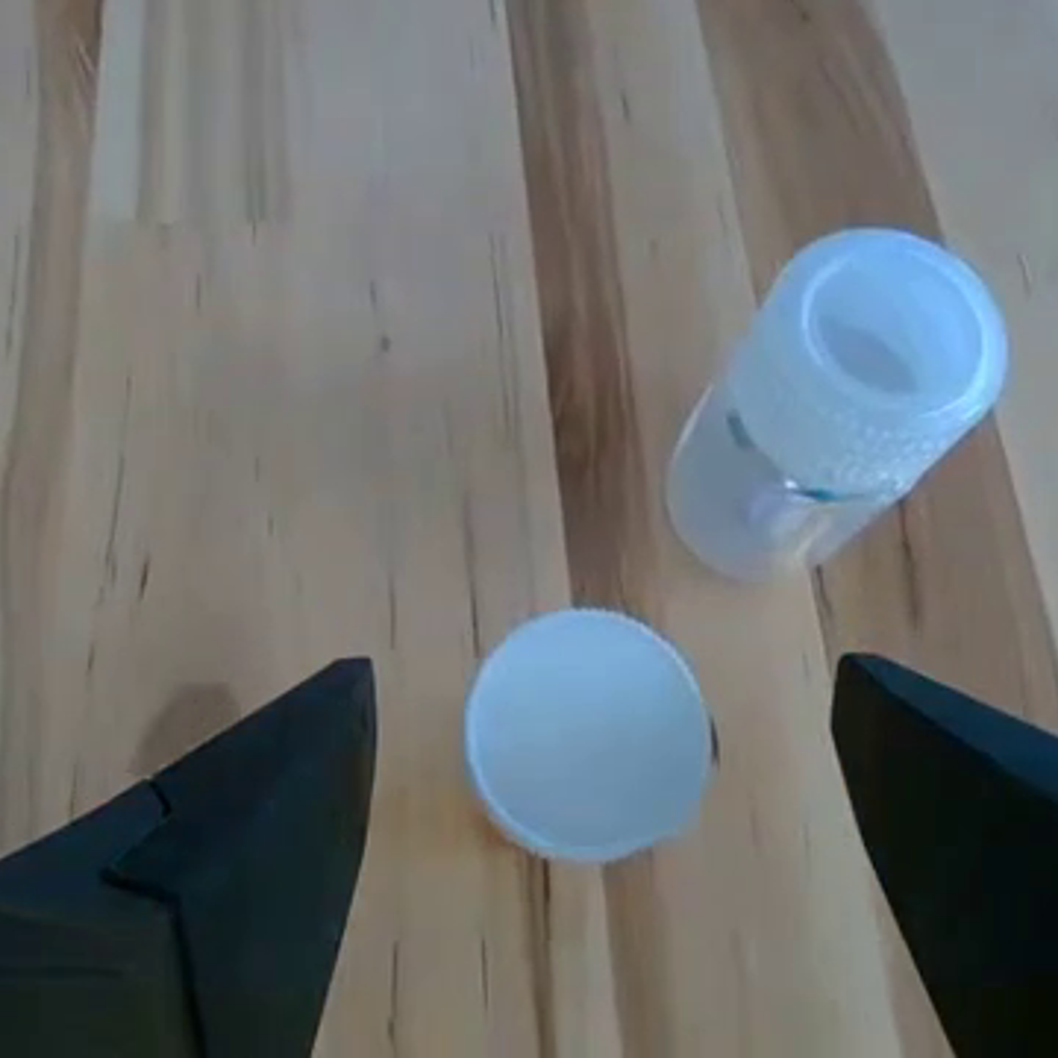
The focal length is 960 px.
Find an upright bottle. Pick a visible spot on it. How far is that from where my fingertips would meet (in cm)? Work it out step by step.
Where the fingertips would meet: pixel (622, 693), depth ≈ 10.9 cm
Upright bottle: pixel (589, 733), depth ≈ 10.0 cm
Ahead = object depth - fingertip depth = 10.0 - 10.9 = -0.9 cm
Right of the fingertips ≈ -0.4 cm
Down from the fingertips ≈ 0.3 cm
Straight-line distance = √(ahead² + right² + down²) = √((-0.9)² + (-0.4)² + 0.3²) = 1.0 cm
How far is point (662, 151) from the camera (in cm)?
20.4
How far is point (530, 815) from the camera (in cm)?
9.8
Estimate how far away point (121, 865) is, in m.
0.06
